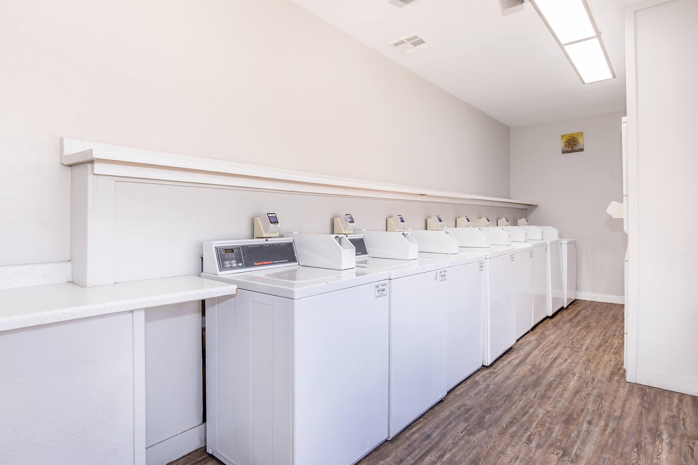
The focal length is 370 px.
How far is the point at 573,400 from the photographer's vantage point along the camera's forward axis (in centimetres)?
234

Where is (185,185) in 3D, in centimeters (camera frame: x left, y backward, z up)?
(85, -188, 24)

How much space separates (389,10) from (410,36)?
1.36ft

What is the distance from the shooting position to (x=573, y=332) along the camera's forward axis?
12.2 ft

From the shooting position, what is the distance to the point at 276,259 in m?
2.11

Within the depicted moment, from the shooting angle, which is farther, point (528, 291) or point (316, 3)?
point (528, 291)

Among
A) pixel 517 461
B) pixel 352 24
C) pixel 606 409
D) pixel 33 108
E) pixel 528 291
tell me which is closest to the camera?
pixel 33 108

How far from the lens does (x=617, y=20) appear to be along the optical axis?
2727 mm

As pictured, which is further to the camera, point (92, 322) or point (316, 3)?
point (316, 3)

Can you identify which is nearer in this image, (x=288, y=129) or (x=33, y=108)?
(x=33, y=108)

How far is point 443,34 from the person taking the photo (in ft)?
9.51

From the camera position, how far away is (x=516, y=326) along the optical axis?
10.8 ft

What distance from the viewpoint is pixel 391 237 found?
2.52 m

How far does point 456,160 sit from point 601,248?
2595 mm

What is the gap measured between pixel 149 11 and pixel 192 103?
0.44m

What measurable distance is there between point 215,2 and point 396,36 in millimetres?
1459

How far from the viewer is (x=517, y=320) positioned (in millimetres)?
3326

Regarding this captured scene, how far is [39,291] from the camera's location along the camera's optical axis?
1.36 m

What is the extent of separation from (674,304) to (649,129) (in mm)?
1197

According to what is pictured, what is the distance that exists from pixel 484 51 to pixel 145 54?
2693mm

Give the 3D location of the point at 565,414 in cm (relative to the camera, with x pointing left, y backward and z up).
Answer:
(-128, -216, -108)

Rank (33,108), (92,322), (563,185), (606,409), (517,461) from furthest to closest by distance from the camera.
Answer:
(563,185)
(606,409)
(517,461)
(33,108)
(92,322)

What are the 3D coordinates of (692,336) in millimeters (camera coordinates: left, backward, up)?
(-2262, -2406, -689)
